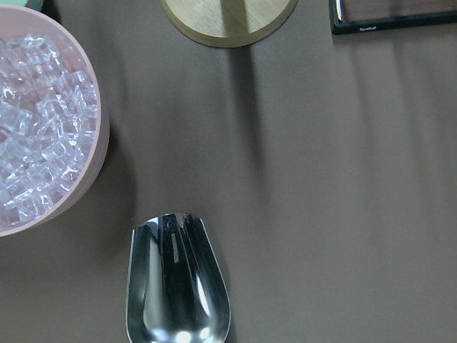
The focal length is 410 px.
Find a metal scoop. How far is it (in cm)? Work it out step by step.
Pixel: (178, 307)
Endpoints: (126, 317), (229, 317)
Span in pixels = 229 - 126 = 103 px
Physical span ≈ 9.6 cm
Distance from the camera = focal length * physical span / span in pixels = 410 * 9.6 / 103 = 38.2 cm
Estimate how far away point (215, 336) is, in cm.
37.0
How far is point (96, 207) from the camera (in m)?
0.424
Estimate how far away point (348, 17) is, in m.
0.402
